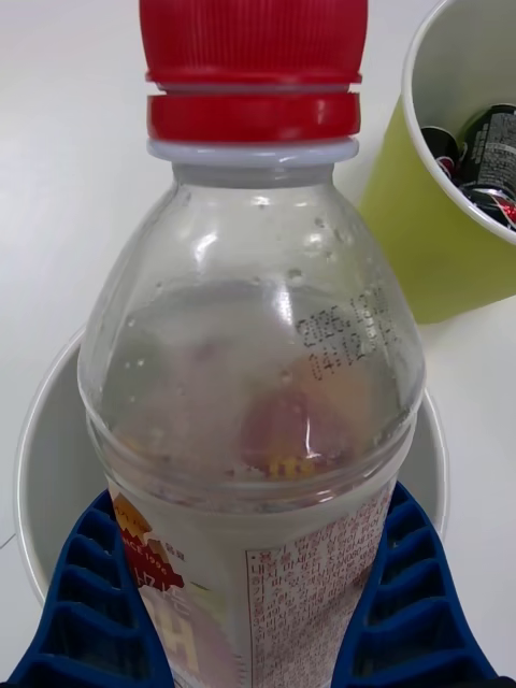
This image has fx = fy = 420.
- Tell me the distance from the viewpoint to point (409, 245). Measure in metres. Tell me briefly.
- Looking through the camera, point (409, 245) is about 0.322 m away.
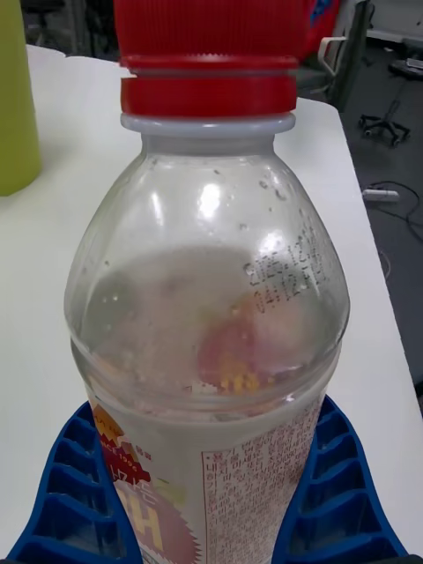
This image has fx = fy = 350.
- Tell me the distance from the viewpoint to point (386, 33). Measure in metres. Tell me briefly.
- Looking through the camera, point (386, 33) is about 3.403 m away.
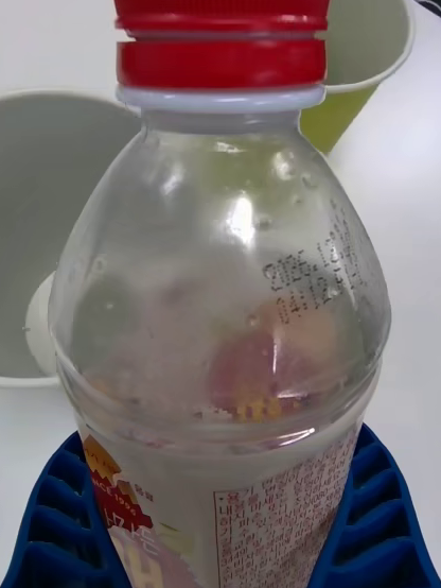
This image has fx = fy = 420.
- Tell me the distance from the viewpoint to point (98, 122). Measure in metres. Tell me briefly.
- Looking through the camera, point (98, 122) is about 0.295 m away.
